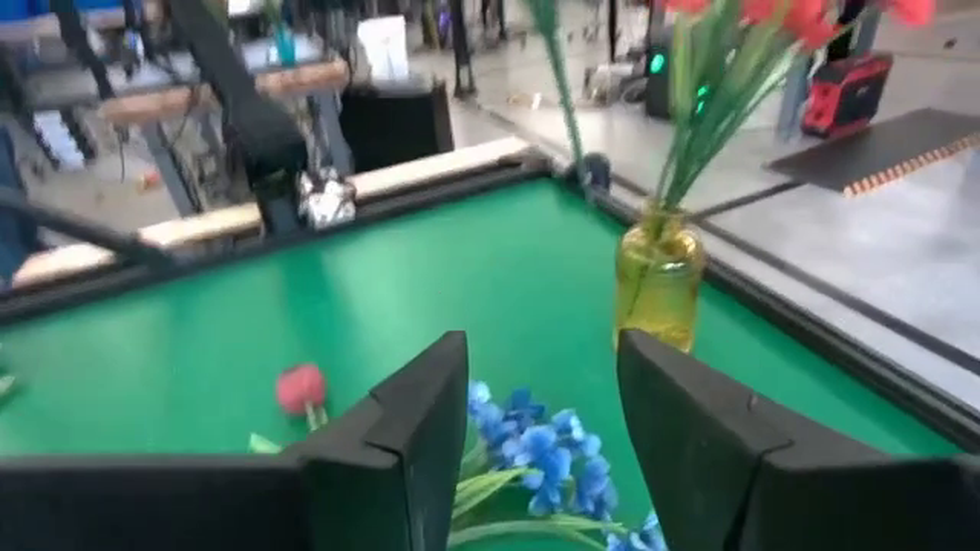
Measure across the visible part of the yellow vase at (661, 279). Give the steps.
True span ≈ 6.1 cm
Edges: (616, 275), (698, 283)
Span in pixels = sqrt((698 - 616)^2 + (283 - 275)^2) = 82 px
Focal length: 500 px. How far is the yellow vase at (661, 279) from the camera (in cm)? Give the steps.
Distance from the camera = focal length * true span / span in pixels = 500 * 6.1 / 82 = 37.2 cm
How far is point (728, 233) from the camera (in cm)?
209.3
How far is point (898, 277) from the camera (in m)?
1.755
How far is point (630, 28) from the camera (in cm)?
404.9
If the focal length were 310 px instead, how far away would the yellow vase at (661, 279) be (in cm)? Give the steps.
Distance from the camera = focal length * true span / span in pixels = 310 * 6.1 / 82 = 23.1 cm
